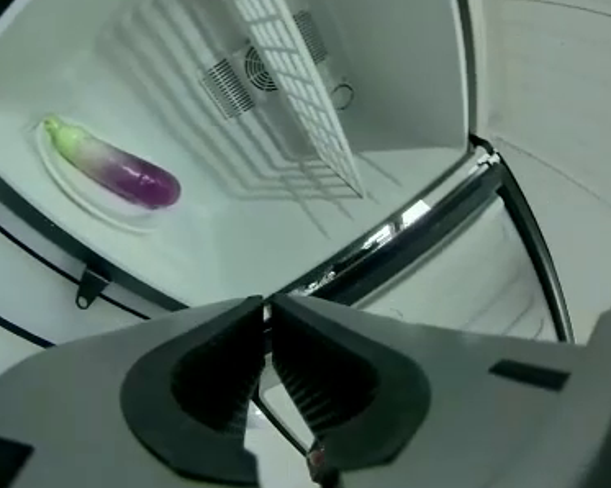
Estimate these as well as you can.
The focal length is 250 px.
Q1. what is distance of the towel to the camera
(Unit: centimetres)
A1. not in this picture

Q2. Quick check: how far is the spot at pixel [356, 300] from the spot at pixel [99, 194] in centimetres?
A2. 30 centimeters

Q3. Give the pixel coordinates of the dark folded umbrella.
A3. not in frame

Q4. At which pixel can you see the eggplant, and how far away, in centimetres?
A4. [130, 179], 21 centimeters

